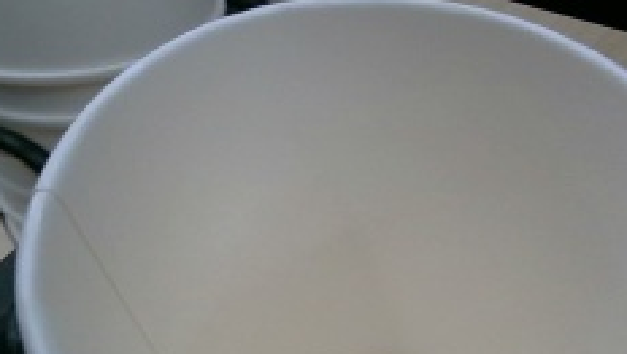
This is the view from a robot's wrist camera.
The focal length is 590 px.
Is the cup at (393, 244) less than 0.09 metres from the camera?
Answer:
No.
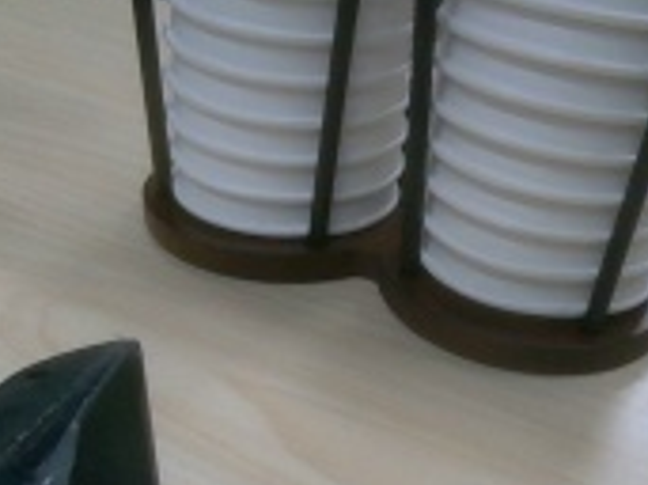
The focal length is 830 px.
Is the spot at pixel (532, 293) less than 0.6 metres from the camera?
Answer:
Yes.
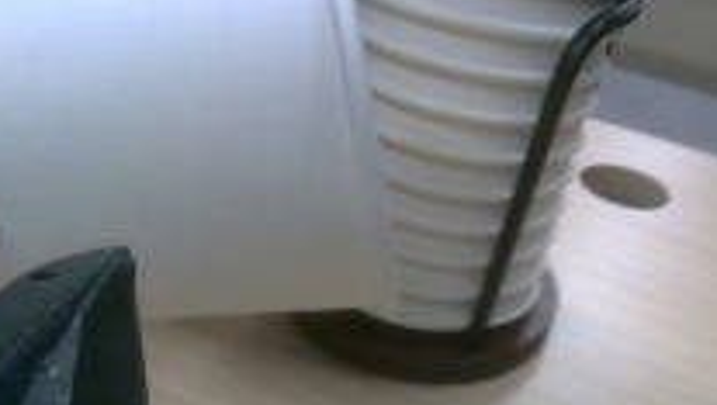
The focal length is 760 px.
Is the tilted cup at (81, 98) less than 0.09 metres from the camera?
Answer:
No.
